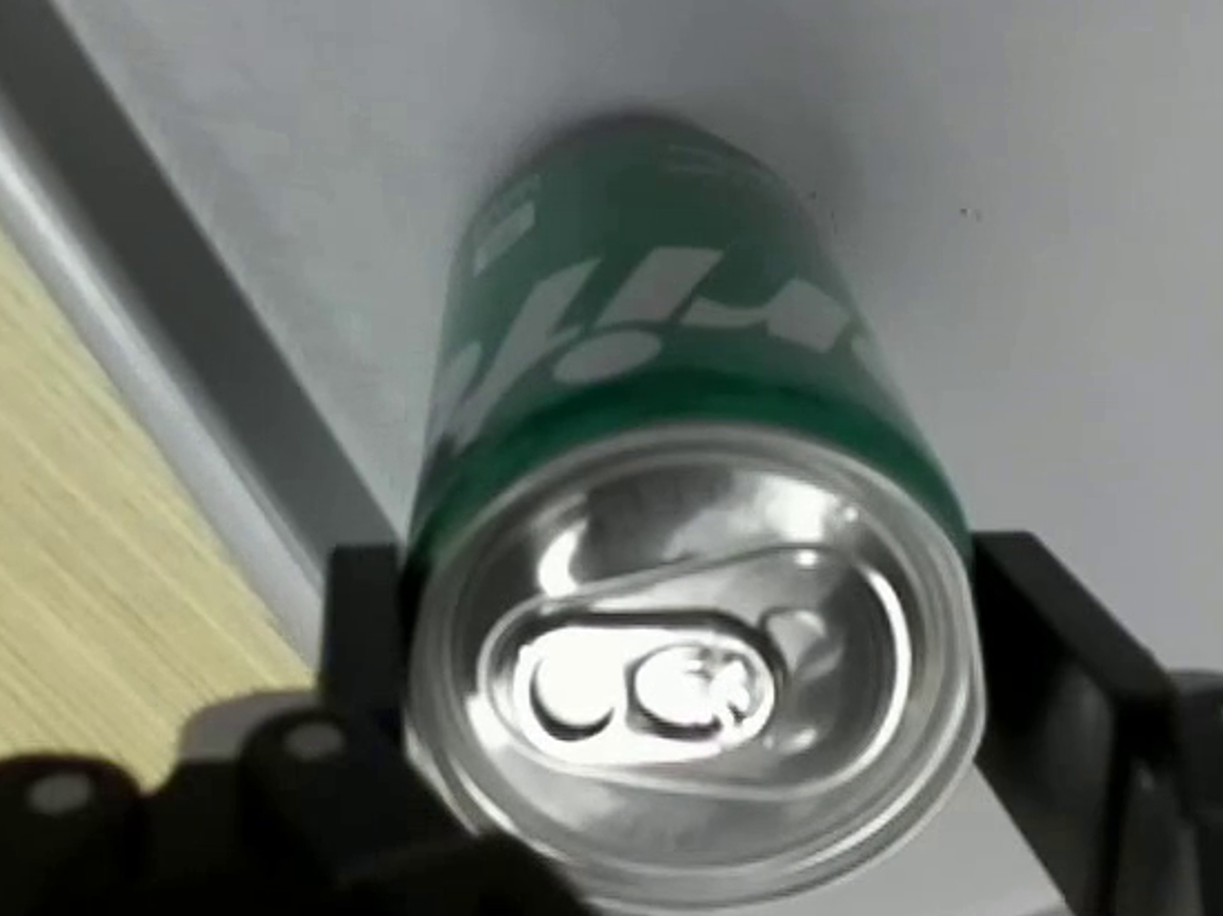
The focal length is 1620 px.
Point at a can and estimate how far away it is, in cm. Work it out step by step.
Pixel: (692, 705)
Edges: (414, 513), (961, 513)
Span in the image = 961 − 414 = 547 px
Real span ≈ 5.0 cm
Depth = focal length × real span / span in the image = 1620 × 5.0 / 547 = 14.8 cm
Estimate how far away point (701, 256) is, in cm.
17.5
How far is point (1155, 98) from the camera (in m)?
0.230
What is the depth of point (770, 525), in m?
0.144
